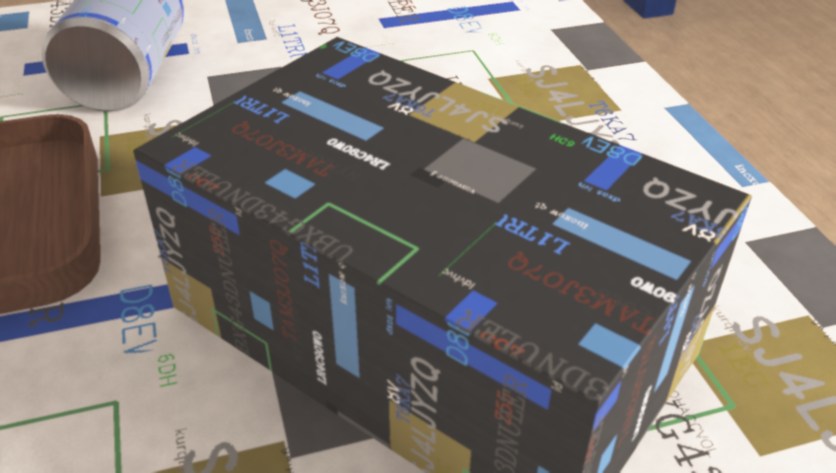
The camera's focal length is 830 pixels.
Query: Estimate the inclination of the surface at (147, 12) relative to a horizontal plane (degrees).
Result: 53
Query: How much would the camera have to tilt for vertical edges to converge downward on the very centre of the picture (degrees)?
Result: 49
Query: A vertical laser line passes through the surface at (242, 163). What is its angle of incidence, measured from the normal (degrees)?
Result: 0
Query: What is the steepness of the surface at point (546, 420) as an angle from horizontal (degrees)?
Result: 90
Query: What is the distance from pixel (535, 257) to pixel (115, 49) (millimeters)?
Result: 375
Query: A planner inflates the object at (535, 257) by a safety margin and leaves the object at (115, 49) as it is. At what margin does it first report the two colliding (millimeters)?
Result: 165
